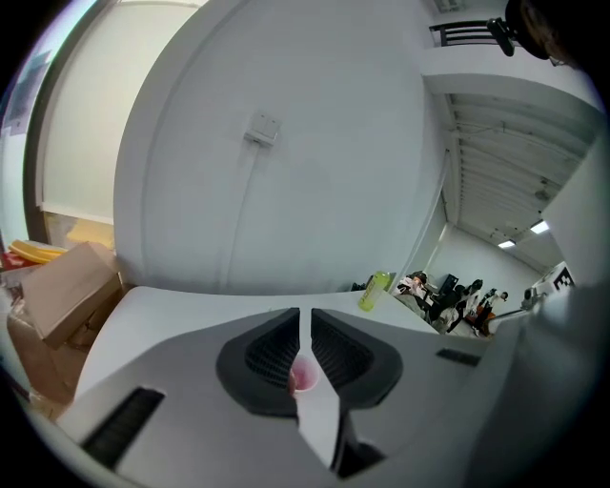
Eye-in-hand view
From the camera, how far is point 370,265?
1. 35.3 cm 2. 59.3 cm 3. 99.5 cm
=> 3
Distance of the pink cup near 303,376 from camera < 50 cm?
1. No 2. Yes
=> 2
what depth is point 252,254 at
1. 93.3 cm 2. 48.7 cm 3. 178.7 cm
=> 2
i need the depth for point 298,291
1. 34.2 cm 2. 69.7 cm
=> 2
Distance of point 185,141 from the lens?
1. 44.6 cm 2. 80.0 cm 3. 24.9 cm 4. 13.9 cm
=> 3
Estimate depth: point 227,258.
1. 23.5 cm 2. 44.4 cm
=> 2
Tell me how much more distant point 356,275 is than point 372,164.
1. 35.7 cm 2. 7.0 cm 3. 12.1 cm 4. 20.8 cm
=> 1
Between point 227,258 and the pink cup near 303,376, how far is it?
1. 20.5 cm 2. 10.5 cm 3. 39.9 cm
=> 3
